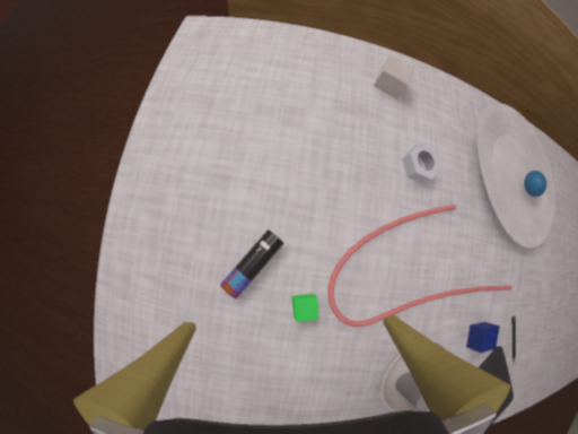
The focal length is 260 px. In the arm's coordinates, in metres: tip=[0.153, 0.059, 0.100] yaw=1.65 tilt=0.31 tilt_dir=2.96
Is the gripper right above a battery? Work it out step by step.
Battery: pixel (252, 263)
Going straight down, the gripper lands at: (276, 285)
Offset right in the image ≈ -0.021 m
Offset up in the image ≈ 0.023 m
Image right, in the arm's axes = (cos(yaw), sin(yaw)) = (cos(1.65), sin(1.65)) = (-0.079, 0.997)
Image up, in the arm's axes = (-sin(yaw), cos(yaw)) = (-0.997, -0.079)
Move = offset right * image right + offset up * image up = -0.021 * (-0.079, 0.997) + 0.023 * (-0.997, -0.079) = (-0.021, -0.023) m
New position = tip + move = (0.153, 0.059) + (-0.021, -0.023) = (0.132, 0.036) m
Length of the move = sqrt((-0.021)^2 + (-0.023)^2) = 0.031 m
Lined up (within 0.02 m)? 0.031 >= 0.02, so no
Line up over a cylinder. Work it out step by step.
Cylinder: pixel (411, 391)
Going straight down, the gripper lands at: (276, 285)
Offset right in the image ≈ 0.133 m
Offset up in the image ≈ -0.124 m
Image right, in the arm's axes = (cos(yaw), sin(yaw)) = (cos(1.65), sin(1.65)) = (-0.079, 0.997)
Image up, in the arm's axes = (-sin(yaw), cos(yaw)) = (-0.997, -0.079)
Move = offset right * image right + offset up * image up = 0.133 * (-0.079, 0.997) + (-0.124) * (-0.997, -0.079) = (0.113, 0.142) m
New position = tip + move = (0.153, 0.059) + (0.113, 0.142) = (0.266, 0.201) m
Length of the move = sqrt(0.113^2 + 0.142^2) = 0.181 m
Already lined up (within 0.02 m)? 0.181 >= 0.02, so no
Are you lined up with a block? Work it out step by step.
Block: pixel (305, 307)
Going straight down, the gripper lands at: (276, 285)
Offset right in the image ≈ 0.025 m
Offset up in the image ≈ -0.019 m
Image right, in the arm's axes = (cos(yaw), sin(yaw)) = (cos(1.65), sin(1.65)) = (-0.079, 0.997)
Image up, in the arm's axes = (-sin(yaw), cos(yaw)) = (-0.997, -0.079)
Move = offset right * image right + offset up * image up = 0.025 * (-0.079, 0.997) + (-0.019) * (-0.997, -0.079) = (0.017, 0.026) m
New position = tip + move = (0.153, 0.059) + (0.017, 0.026) = (0.170, 0.085) m
Length of the move = sqrt(0.017^2 + 0.026^2) = 0.031 m
Lined up (within 0.02 m)? 0.031 >= 0.02, so no
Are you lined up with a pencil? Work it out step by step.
Pencil: pixel (514, 338)
Going straight down, the gripper lands at: (276, 285)
Offset right in the image ≈ 0.356 m
Offset up in the image ≈ -0.130 m
Image right, in the arm's axes = (cos(yaw), sin(yaw)) = (cos(1.65), sin(1.65)) = (-0.079, 0.997)
Image up, in the arm's axes = (-sin(yaw), cos(yaw)) = (-0.997, -0.079)
Move = offset right * image right + offset up * image up = 0.356 * (-0.079, 0.997) + (-0.130) * (-0.997, -0.079) = (0.101, 0.365) m
New position = tip + move = (0.153, 0.059) + (0.101, 0.365) = (0.254, 0.424) m
Length of the move = sqrt(0.101^2 + 0.365^2) = 0.379 m
Lined up (within 0.02 m)? 0.379 >= 0.02, so no
